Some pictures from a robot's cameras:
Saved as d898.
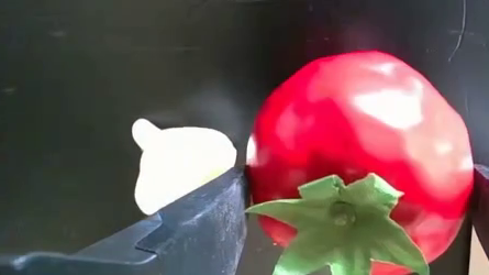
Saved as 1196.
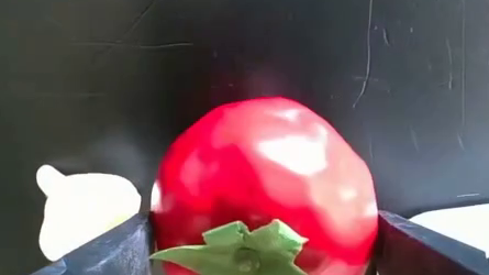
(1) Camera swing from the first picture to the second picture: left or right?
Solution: right
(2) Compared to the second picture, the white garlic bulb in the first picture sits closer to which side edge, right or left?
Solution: right
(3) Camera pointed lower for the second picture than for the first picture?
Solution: no
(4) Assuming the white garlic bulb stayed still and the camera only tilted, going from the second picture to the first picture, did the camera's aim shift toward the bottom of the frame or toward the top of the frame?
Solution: toward the bottom of the frame
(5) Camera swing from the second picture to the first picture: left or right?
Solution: left
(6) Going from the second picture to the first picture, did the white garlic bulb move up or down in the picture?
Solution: up
